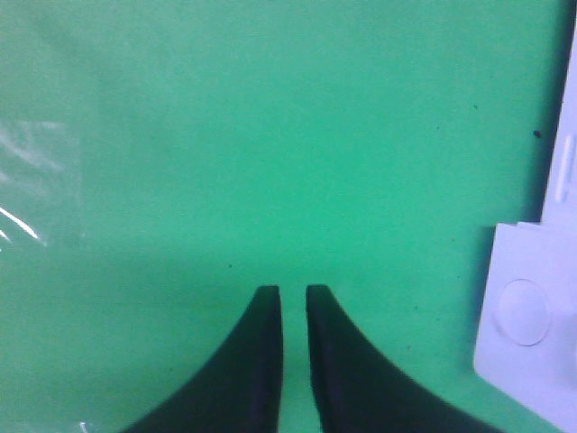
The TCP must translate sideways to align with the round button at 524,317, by 0.121 m right.
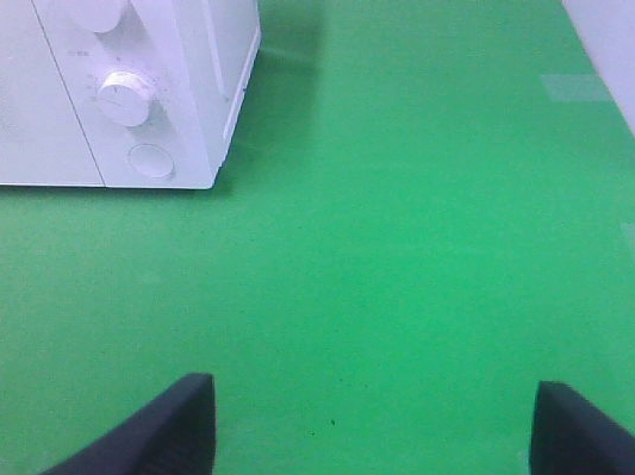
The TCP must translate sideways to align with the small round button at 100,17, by 0.174 m left.
